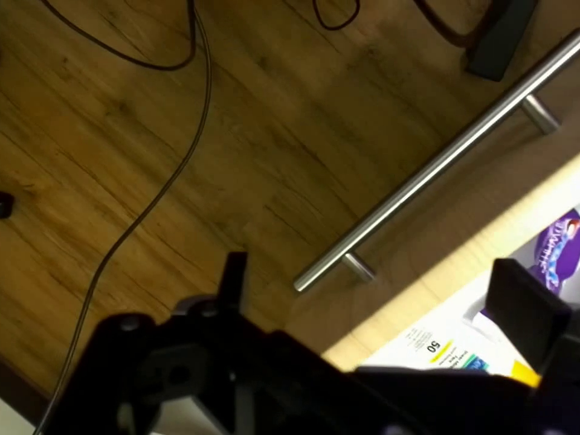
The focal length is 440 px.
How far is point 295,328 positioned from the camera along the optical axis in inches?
12.05

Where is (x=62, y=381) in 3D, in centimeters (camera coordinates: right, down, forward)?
(-71.5, 51.7, 139.5)

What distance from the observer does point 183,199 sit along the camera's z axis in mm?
1128

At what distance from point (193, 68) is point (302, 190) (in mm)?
375

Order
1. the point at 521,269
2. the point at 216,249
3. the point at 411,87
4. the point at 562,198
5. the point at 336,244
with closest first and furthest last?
the point at 521,269
the point at 562,198
the point at 336,244
the point at 411,87
the point at 216,249

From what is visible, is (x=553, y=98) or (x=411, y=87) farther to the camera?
(x=411, y=87)

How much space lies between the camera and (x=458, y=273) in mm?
220

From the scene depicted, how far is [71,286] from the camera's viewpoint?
4.218 feet

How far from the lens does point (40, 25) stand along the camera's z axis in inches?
40.81

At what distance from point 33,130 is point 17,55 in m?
0.18

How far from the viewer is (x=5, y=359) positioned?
1.41m

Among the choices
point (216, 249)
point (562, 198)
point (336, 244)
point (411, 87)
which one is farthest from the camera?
point (216, 249)

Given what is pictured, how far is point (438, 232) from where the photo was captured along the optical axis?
24.6cm

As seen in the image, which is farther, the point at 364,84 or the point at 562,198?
the point at 364,84

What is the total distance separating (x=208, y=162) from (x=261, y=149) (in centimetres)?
13.7

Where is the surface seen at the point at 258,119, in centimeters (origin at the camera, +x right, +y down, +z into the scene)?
(-7.2, -22.6, 102.7)

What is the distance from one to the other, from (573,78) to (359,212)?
808 millimetres

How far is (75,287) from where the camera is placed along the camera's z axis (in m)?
1.28

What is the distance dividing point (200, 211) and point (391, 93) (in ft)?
1.77

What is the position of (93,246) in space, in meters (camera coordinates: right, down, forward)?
(-0.539, 0.079, 1.222)

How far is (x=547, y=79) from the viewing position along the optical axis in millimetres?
224

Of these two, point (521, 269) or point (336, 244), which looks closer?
point (521, 269)

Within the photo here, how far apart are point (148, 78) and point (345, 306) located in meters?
0.93
